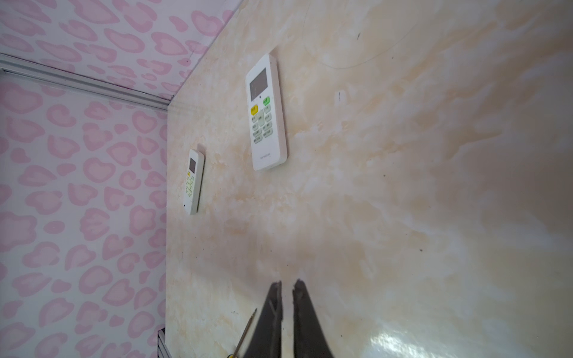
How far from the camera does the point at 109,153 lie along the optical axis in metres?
0.626

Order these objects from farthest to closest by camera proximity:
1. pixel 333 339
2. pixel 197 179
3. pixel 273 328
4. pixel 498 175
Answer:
pixel 197 179
pixel 333 339
pixel 498 175
pixel 273 328

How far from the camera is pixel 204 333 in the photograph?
0.399 meters

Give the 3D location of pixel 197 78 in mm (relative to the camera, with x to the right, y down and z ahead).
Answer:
(-205, -224, 472)

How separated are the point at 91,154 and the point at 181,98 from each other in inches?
12.69

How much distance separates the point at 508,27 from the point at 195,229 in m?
0.508

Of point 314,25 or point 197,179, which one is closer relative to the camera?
point 314,25

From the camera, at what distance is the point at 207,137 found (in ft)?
1.373

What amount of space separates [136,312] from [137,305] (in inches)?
0.83

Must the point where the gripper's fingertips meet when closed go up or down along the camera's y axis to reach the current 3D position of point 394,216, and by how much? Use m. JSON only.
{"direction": "up", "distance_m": 0.024}

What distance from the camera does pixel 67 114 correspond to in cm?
57.0

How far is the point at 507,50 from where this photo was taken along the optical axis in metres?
0.112

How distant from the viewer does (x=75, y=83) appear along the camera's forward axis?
0.563 meters

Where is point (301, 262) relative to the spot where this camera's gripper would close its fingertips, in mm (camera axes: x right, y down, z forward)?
(20, 34, 124)

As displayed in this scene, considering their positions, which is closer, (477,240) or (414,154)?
(477,240)

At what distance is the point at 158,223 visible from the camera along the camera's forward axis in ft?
2.304

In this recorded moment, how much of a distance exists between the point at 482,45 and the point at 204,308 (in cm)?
51.3

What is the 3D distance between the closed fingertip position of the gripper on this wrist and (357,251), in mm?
101

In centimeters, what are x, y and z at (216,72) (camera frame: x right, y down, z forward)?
(-13.5, -19.9, 39.6)

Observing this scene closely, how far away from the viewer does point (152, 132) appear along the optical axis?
70.9 cm

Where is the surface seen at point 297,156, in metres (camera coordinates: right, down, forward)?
(0.014, -0.025, 0.228)

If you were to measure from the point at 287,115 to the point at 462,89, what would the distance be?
16.0 centimetres

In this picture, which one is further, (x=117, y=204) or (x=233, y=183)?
(x=117, y=204)

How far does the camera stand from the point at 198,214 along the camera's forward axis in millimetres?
441

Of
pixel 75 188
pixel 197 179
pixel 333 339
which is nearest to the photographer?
pixel 333 339

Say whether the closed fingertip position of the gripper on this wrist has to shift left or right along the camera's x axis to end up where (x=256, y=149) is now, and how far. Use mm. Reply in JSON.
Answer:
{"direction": "left", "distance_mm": 35}

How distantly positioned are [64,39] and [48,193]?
368 millimetres
